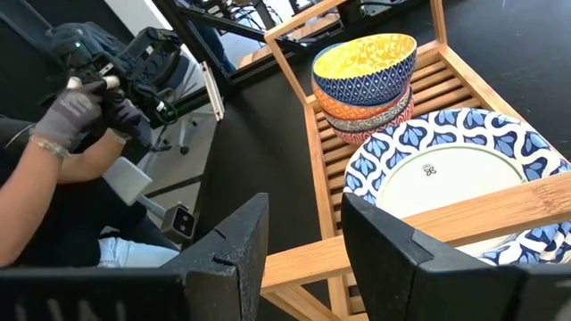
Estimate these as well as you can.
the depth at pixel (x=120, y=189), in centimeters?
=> Roughly 90.5 centimeters from the viewpoint.
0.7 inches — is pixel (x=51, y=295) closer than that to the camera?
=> no
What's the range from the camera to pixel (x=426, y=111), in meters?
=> Roughly 0.410 meters.
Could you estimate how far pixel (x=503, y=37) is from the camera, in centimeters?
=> 43.8 centimeters, roughly.
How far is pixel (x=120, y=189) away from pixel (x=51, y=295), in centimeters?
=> About 100.0 centimeters apart.
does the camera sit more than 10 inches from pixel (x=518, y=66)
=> yes
